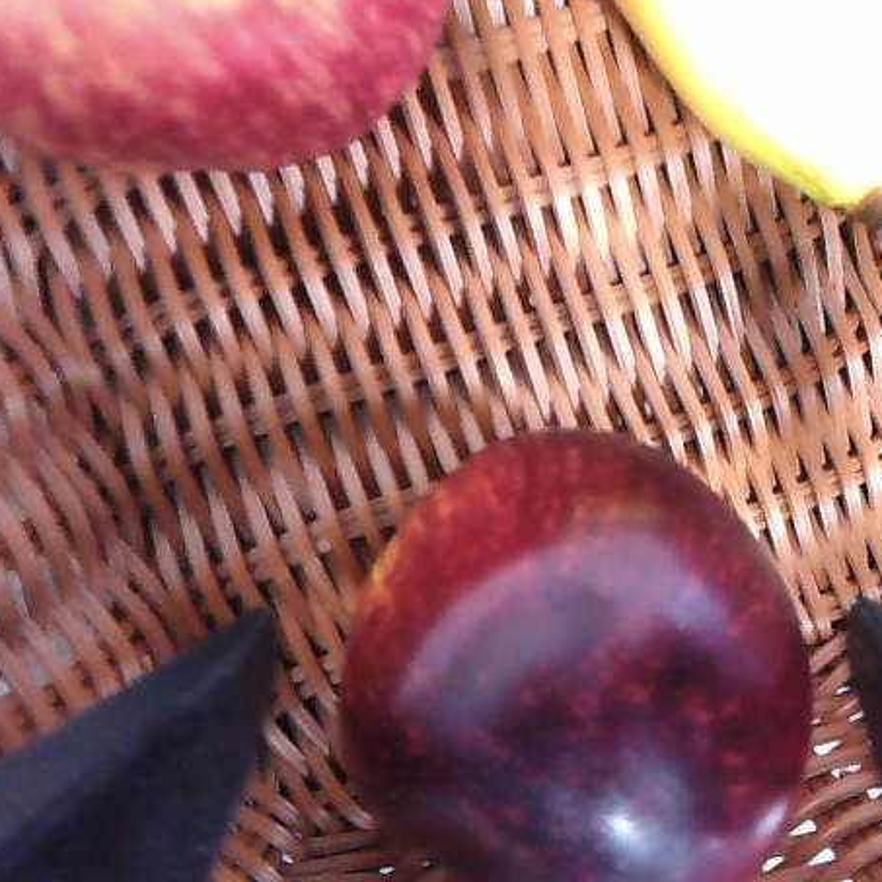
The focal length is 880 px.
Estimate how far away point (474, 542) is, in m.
0.100
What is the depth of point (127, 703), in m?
0.094
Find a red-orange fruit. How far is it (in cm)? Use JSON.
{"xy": [170, 45], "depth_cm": 8.6}
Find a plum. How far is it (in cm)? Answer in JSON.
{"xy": [579, 659], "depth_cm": 9.6}
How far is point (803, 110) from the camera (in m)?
0.118
